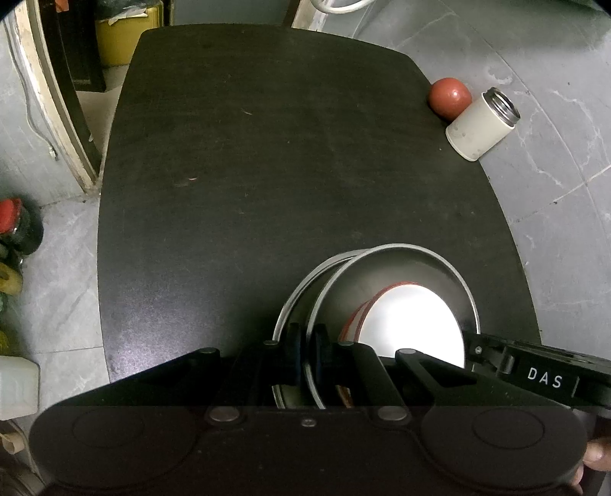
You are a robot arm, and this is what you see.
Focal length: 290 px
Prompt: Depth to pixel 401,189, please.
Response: 284 millimeters.

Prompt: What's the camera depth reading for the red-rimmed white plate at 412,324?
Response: 154 millimeters.

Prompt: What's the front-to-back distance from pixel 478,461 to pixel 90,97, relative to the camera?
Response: 914 millimeters.

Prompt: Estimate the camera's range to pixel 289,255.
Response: 222 millimeters.

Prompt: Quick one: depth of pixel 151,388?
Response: 64 millimeters.

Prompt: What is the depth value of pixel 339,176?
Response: 263 millimeters.

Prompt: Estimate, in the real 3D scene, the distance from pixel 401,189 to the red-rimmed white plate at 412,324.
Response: 176 millimeters.

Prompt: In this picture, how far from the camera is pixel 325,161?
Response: 264 millimeters.

